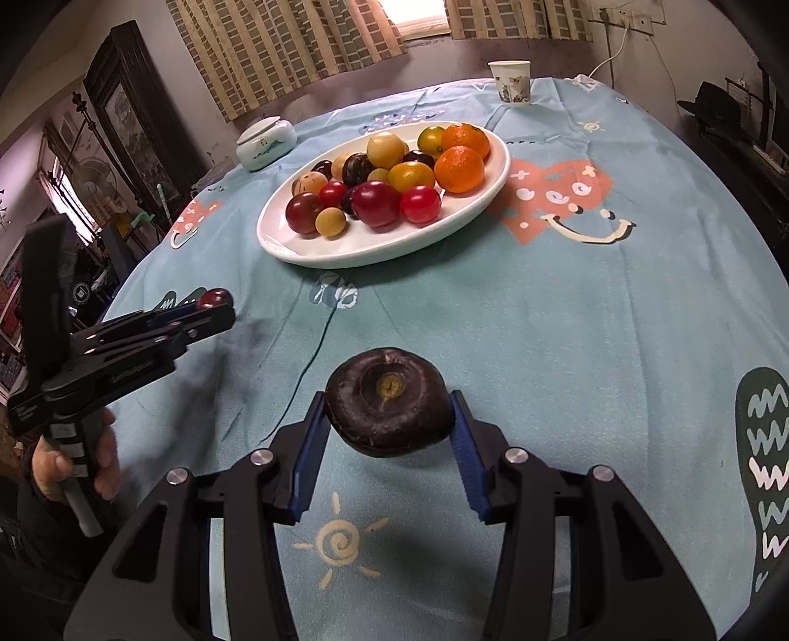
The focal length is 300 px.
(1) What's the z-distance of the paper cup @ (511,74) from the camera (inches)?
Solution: 13.0 inches.
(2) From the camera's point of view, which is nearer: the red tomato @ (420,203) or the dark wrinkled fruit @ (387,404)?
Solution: The dark wrinkled fruit.
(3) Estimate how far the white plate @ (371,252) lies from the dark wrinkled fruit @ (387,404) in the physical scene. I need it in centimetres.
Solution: 11.4 centimetres.
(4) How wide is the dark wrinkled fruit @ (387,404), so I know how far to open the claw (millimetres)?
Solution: 44 millimetres.
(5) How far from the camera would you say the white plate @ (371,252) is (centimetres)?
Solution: 19.0 centimetres.
